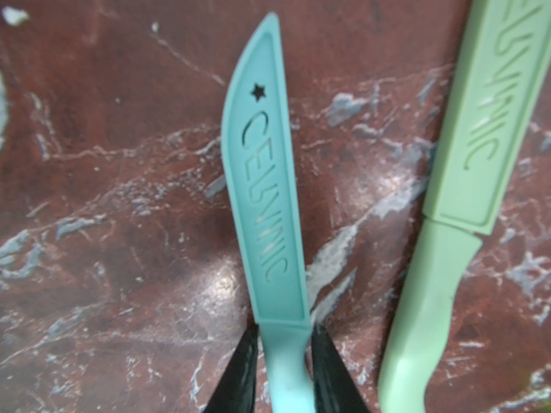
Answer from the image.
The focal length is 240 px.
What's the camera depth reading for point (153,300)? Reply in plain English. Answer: The camera sees point (153,300) at a depth of 9.2cm.
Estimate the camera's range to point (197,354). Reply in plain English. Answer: Measured from the camera, point (197,354) is 10.2cm away.
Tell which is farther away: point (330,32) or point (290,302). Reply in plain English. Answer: Comparing how far point (330,32) and point (290,302) are from the camera, the farther is point (290,302).
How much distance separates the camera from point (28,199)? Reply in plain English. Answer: The estimated depth of point (28,199) from the camera is 7.9cm.
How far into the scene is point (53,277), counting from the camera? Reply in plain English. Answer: The range from the camera to point (53,277) is 8.9cm.
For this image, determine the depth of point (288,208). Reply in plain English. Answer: Point (288,208) is at a depth of 7.4cm.
